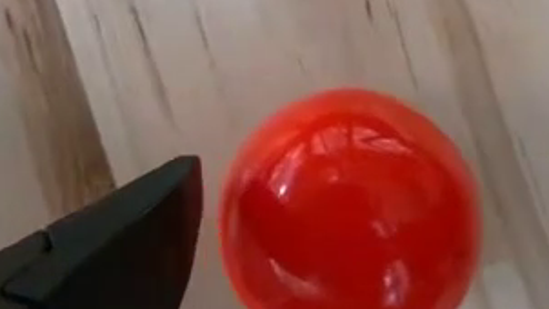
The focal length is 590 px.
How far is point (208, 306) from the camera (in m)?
0.141
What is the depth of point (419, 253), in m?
0.111
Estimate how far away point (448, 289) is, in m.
0.115
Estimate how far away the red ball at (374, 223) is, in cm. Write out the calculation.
True span ≈ 5.2 cm
Edges: (220, 223), (479, 223)
Apparent span = 479 - 220 = 259 px
Distance = focal length * true span / apparent span = 590 * 5.2 / 259 = 11.8 cm
